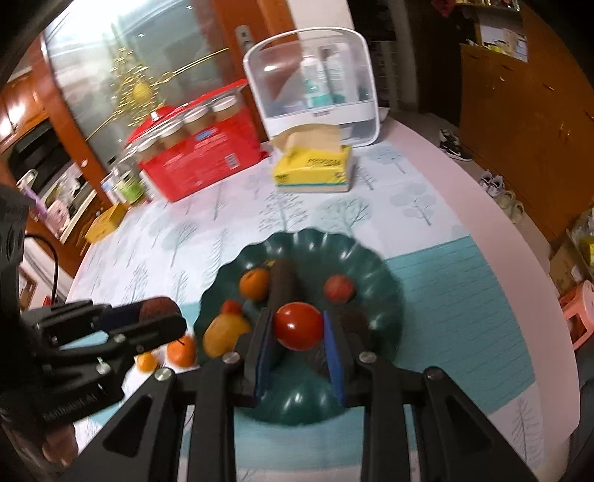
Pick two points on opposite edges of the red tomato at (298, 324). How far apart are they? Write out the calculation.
Actual span ≈ 2.5 cm
Edges: (298, 301), (298, 350)
Span in pixels = 350 − 301 = 49 px
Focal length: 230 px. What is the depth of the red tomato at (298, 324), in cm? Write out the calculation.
Distance = focal length × actual span / span in pixels = 230 × 2.5 / 49 = 11.7 cm
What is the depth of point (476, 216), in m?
0.273
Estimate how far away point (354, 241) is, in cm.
27.1
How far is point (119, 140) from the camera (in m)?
0.523
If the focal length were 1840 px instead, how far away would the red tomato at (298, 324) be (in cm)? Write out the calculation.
Distance = focal length × actual span / span in pixels = 1840 × 2.5 / 49 = 93.9 cm
